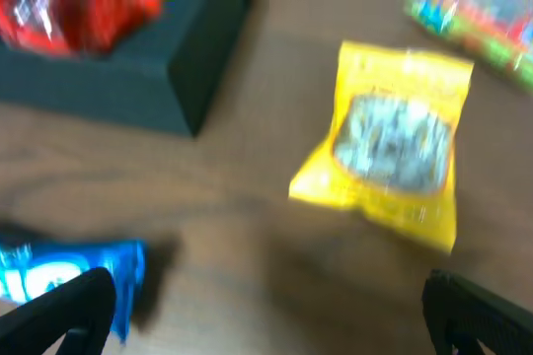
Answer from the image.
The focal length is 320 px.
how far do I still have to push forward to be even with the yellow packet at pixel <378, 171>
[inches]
4.9in.
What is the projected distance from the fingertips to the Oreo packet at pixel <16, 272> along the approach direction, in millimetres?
63mm.
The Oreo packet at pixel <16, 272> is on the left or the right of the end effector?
Left.
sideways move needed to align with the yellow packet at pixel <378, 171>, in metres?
0.074m to the right.
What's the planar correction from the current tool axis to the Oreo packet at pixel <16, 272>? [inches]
5.4in to the left / 1.9in down.
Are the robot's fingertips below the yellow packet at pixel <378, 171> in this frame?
Yes.
